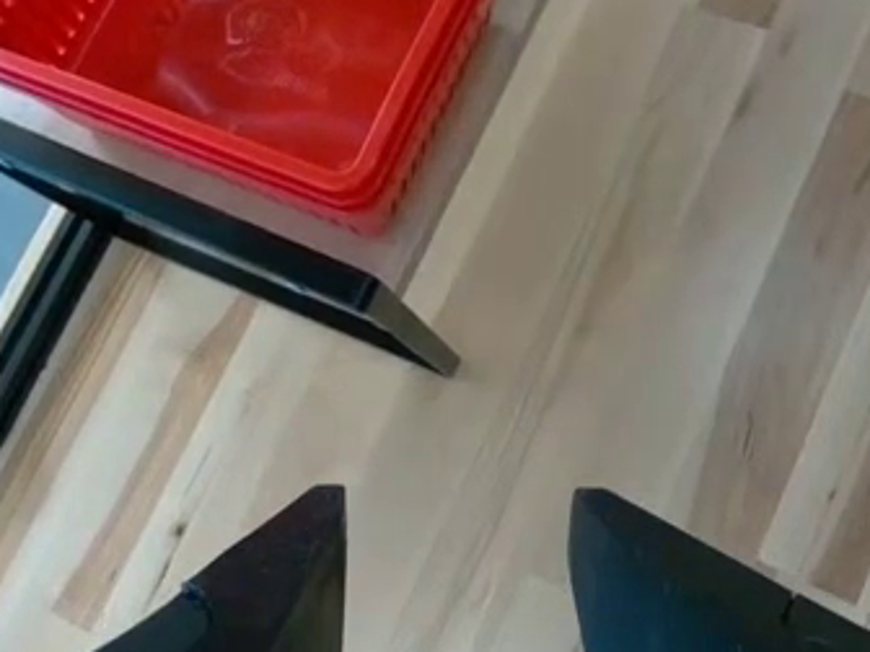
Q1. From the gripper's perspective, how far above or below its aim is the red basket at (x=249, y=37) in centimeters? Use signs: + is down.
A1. -7.0

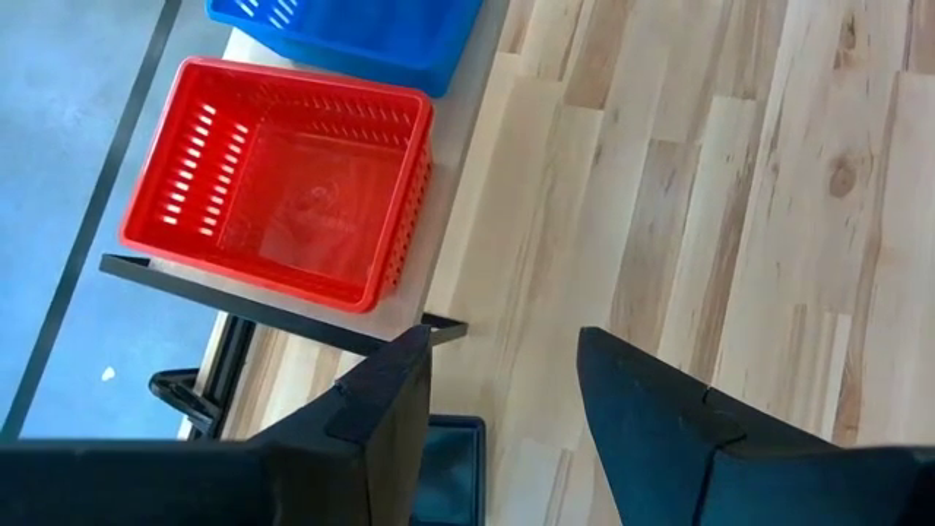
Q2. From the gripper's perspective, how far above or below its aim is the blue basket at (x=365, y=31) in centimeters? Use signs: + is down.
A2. -9.8

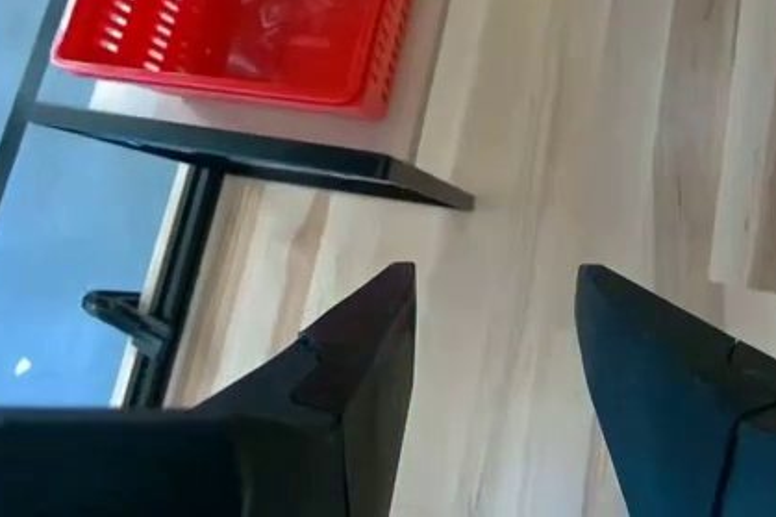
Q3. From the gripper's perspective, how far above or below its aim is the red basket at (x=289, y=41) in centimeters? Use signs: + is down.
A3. -2.1

